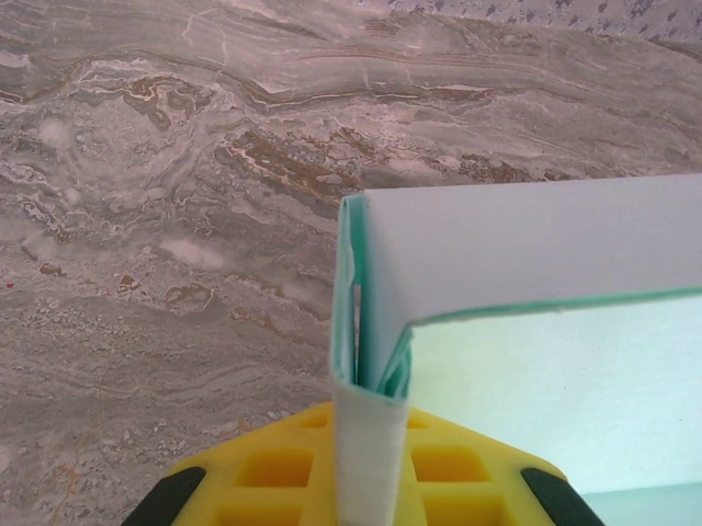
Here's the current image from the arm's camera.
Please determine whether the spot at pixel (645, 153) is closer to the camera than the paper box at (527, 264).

No

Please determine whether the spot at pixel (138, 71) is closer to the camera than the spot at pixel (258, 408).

No

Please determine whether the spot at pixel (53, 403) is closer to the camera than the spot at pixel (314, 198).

Yes

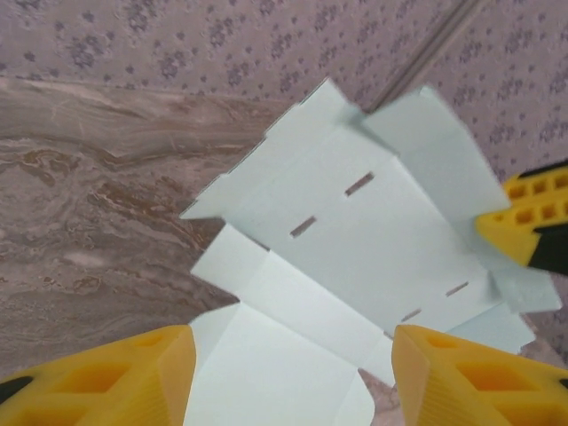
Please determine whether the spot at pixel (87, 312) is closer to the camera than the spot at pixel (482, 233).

No

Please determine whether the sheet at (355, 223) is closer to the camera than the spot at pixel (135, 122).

Yes

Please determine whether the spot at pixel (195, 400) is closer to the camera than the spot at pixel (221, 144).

Yes

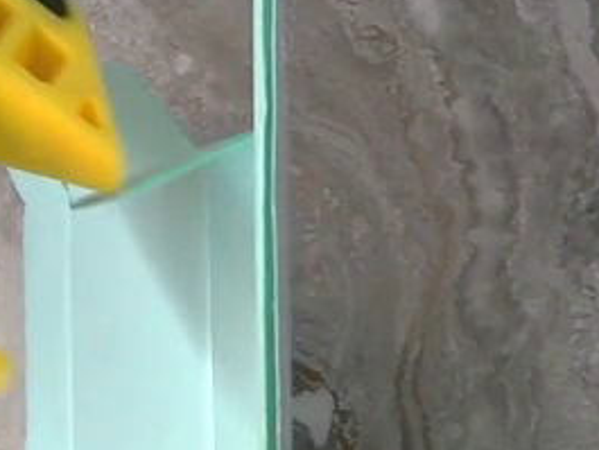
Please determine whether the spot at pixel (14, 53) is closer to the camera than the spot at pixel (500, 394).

Yes

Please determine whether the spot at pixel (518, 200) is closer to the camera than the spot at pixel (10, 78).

No

